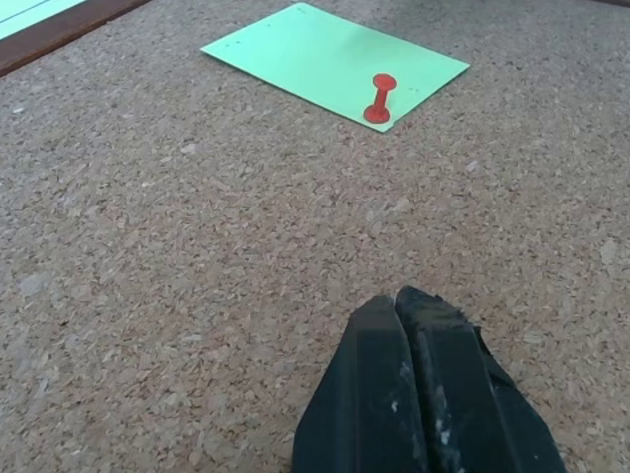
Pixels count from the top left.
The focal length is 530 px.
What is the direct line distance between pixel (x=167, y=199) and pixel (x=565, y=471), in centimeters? Around 10.7 centimeters.
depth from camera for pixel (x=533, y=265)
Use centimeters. Around 11.3 centimeters.
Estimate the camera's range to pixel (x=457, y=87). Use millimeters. Around 166 millimeters.
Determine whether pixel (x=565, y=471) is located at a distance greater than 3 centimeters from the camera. Yep.
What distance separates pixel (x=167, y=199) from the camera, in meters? Around 0.134 meters.
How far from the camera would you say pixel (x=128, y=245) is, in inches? Around 4.8 inches.
